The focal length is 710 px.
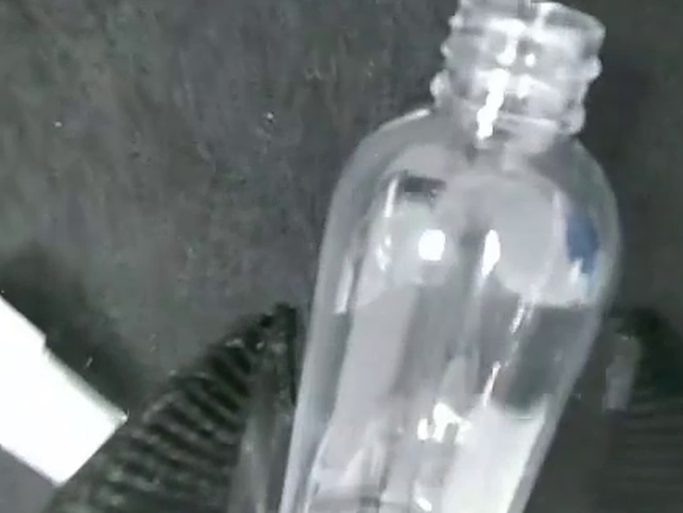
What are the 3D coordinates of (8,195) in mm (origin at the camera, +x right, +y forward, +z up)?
(-61, 133, 11)

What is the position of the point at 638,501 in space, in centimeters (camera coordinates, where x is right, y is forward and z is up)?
(3.5, 8.4, -2.9)

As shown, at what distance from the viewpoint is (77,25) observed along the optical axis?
116 mm

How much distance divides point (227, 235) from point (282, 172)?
0.056 feet

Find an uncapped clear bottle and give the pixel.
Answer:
(474, 227)

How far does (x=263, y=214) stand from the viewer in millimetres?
130

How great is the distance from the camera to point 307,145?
122 millimetres

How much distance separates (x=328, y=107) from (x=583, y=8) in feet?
0.140

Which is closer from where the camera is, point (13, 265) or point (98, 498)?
point (98, 498)

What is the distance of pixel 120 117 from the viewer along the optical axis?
0.123 meters

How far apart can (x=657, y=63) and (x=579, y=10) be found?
0.049 feet

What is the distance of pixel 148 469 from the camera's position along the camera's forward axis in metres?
0.094

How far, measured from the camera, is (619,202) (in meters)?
0.121

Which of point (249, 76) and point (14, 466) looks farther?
point (14, 466)

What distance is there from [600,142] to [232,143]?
0.203 ft

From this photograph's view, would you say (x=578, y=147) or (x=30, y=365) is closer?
(x=578, y=147)

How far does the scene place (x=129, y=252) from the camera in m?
0.137

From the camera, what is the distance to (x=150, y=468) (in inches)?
3.73
